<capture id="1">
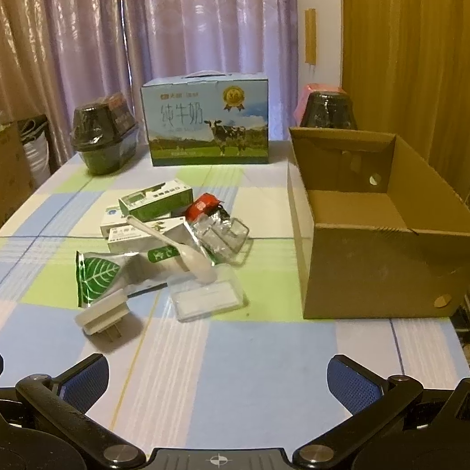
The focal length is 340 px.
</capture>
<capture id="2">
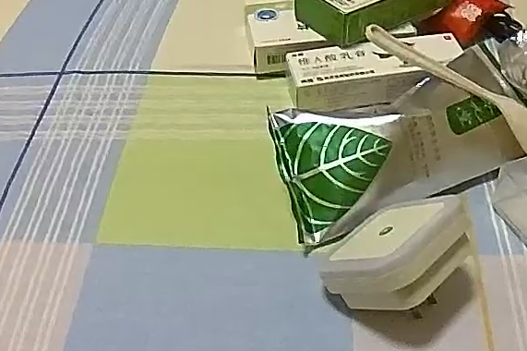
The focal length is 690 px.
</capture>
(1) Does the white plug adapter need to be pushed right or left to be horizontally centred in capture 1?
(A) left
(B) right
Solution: B
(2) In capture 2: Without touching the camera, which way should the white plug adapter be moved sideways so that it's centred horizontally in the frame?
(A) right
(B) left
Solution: B
